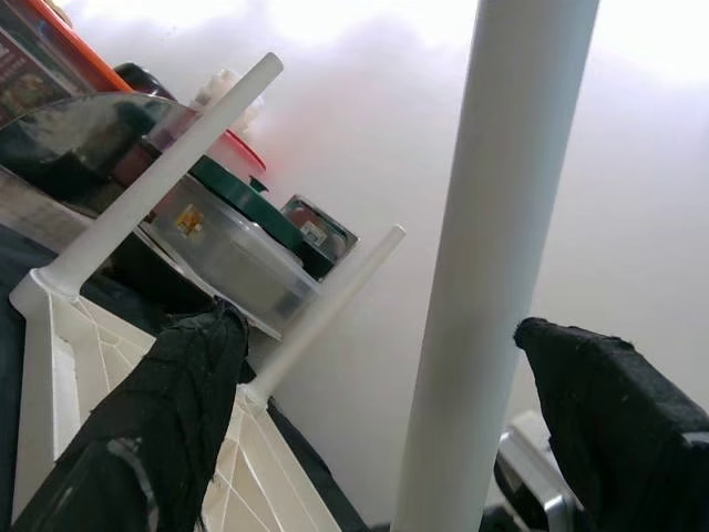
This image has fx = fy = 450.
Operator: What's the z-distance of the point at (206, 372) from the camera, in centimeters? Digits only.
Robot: 7.8
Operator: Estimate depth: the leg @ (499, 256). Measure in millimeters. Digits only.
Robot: 102
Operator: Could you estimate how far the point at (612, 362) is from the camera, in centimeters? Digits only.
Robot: 7.3
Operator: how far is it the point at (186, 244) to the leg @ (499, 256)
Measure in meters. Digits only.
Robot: 0.857
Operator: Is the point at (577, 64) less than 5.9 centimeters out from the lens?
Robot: No.
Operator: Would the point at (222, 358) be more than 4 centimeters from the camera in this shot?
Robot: Yes.
